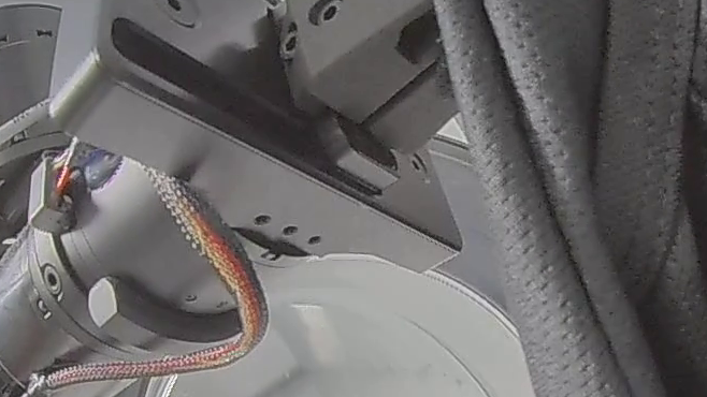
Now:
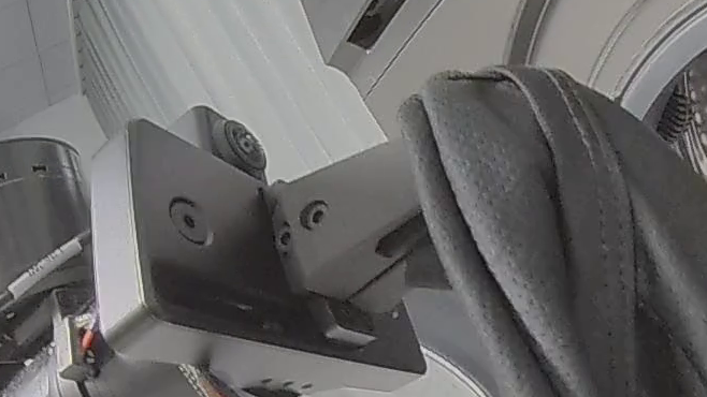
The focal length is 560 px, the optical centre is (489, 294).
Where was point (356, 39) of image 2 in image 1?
out of view
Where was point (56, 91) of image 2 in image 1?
hidden
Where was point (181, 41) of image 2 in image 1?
hidden
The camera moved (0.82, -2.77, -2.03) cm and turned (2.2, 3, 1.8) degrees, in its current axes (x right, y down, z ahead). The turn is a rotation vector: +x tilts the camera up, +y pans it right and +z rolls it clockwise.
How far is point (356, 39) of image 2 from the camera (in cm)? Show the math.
Same point in image 1: out of view, so can't triangulate
Estimated depth ≈ 40.1 cm
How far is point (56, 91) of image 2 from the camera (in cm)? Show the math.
Same point in image 1: hidden, so can't triangulate
Estimated depth ≈ 330.0 cm
